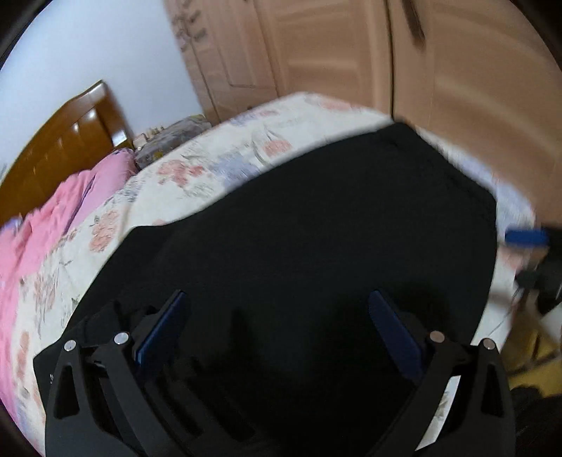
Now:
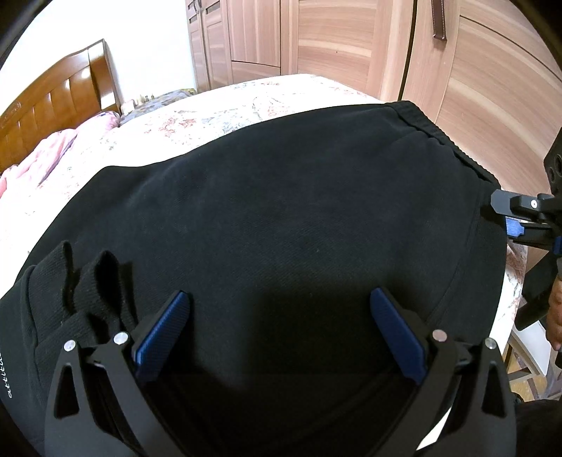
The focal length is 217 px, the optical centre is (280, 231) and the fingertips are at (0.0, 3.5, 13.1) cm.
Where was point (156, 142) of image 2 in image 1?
[171, 193]
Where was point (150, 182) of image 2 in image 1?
[174, 240]
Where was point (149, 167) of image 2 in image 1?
[172, 225]
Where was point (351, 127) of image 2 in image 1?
[345, 163]
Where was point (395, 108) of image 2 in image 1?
[386, 135]
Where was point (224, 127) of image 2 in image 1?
[229, 174]
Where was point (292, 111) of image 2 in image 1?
[290, 150]
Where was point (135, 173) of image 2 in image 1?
[161, 232]
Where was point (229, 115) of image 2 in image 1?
[232, 159]
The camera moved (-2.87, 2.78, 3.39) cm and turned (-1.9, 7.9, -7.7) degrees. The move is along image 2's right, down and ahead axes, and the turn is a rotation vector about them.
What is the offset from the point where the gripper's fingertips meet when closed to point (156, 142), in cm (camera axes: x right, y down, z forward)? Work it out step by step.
Same point in image 1: (171, 193)
Lens distortion: too large to triangulate
Depth by eye: about 23.6 cm
Right of the camera: about -16.4 cm
Down from the camera: about -11.9 cm
From the fingertips = (right, down, depth) - fingertips = (-16.4, -11.9, 23.6) - (0.0, 3.5, 13.1) = (-16.4, -15.4, 10.5) cm
Is that point where the fingertips would close? no
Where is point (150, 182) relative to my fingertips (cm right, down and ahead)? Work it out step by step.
Same point in image 1: (174, 240)
Lens distortion: too large to triangulate
Depth by eye: about 15.2 cm
Right of the camera: about -10.7 cm
Down from the camera: about -4.0 cm
From the fingertips = (right, down, depth) - fingertips = (-10.7, -4.0, 15.2) - (0.0, 3.5, 13.1) = (-10.7, -7.5, 2.1) cm
Is that point where the fingertips would close? no
